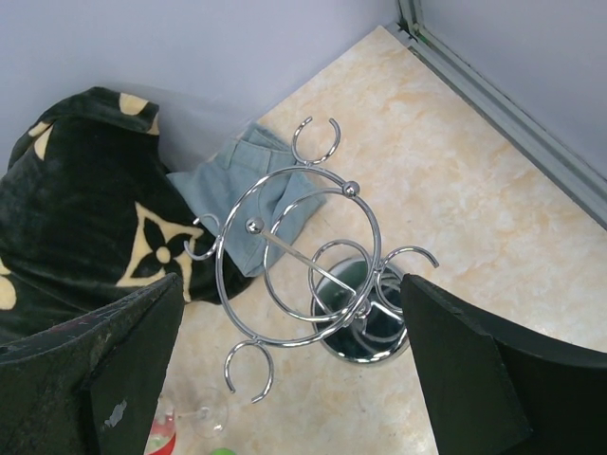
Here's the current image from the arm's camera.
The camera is 50.2 centimeters above the floor.
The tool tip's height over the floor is 37.0 centimeters.
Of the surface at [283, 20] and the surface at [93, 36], the surface at [93, 36] is higher.
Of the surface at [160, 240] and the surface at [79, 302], the surface at [160, 240] is lower.
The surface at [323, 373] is 0.0 centimeters above the floor.
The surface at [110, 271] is 15.4 centimeters above the floor.
